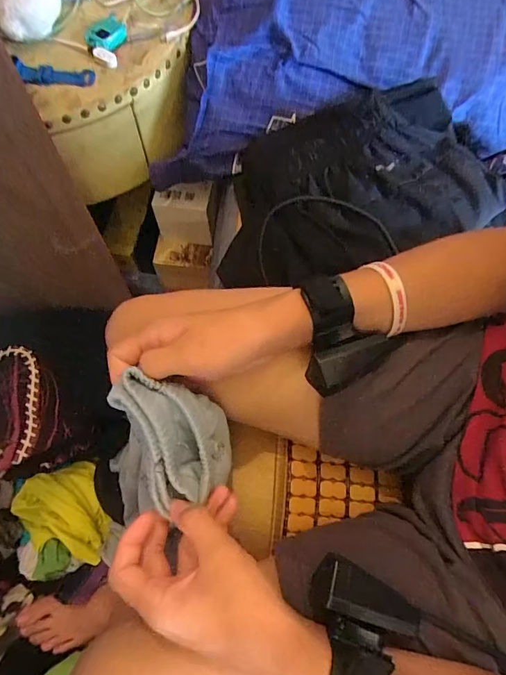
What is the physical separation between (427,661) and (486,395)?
207mm

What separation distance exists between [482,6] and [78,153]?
0.573m

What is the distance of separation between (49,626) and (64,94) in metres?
0.845

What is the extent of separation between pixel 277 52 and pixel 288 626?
0.616 m

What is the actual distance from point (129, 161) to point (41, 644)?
0.814m

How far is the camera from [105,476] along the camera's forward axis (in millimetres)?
790

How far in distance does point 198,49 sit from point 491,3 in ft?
1.306

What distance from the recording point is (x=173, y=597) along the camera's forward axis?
253mm

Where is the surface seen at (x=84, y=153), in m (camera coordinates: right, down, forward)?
(-0.225, -0.244, 0.558)

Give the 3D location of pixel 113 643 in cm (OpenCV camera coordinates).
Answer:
(-10.9, 24.0, 30.9)

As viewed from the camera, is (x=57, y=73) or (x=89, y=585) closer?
(x=57, y=73)

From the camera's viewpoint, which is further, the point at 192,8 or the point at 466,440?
the point at 192,8

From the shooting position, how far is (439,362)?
35.6 cm

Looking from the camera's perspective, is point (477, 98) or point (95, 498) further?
point (95, 498)

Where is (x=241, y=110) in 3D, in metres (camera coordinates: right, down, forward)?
(-0.014, -0.300, 0.556)

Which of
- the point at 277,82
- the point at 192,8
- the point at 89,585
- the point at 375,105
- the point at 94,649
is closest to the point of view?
the point at 94,649

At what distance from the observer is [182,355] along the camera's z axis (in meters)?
0.293

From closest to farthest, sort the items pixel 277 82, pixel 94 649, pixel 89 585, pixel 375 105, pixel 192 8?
pixel 94 649, pixel 375 105, pixel 277 82, pixel 192 8, pixel 89 585

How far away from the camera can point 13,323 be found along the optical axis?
3.238 ft

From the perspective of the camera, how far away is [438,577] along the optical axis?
30.6 cm

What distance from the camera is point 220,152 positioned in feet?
1.916

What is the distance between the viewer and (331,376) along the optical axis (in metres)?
0.318

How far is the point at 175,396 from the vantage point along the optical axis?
1.004 feet
